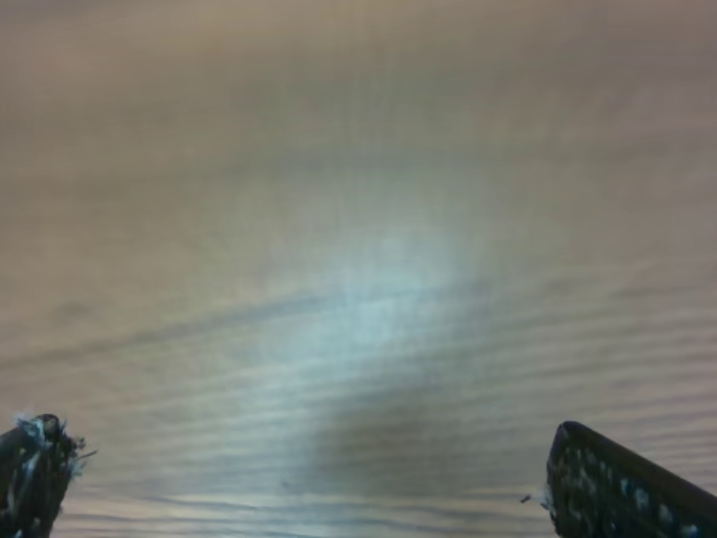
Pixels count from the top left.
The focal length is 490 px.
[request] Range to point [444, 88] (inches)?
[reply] Somewhere near 13.5 in.
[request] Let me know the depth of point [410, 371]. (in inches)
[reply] Roughly 11.8 in.
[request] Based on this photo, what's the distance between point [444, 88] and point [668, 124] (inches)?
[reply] The distance is about 5.7 in.
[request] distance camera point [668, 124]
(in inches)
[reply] Around 13.0 in.
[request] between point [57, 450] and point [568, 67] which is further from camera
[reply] I'd go with point [568, 67].
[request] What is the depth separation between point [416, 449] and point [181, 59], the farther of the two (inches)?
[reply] That's about 2.7 in.
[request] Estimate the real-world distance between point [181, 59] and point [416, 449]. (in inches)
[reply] Looks like 12.7 in.
